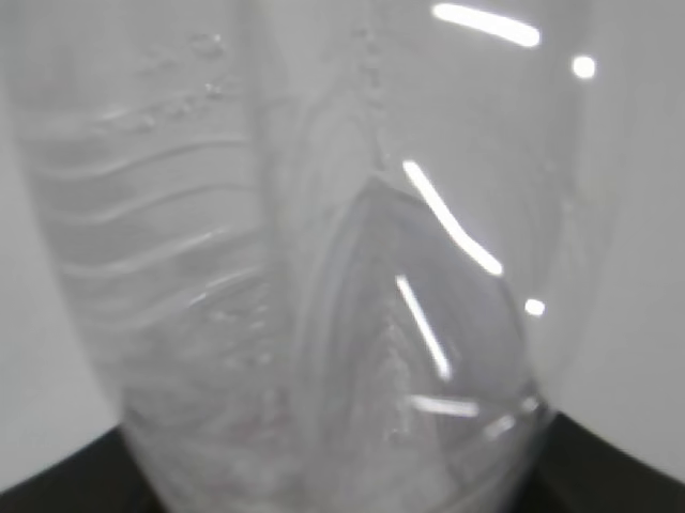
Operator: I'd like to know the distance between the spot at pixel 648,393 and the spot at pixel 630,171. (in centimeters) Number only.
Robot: 13
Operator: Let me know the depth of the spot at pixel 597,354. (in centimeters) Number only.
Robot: 31
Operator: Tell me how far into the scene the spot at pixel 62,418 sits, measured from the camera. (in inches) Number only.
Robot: 13
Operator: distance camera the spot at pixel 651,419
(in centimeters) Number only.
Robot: 29
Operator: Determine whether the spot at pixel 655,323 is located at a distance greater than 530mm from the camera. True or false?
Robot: False
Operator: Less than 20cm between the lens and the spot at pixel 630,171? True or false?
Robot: False
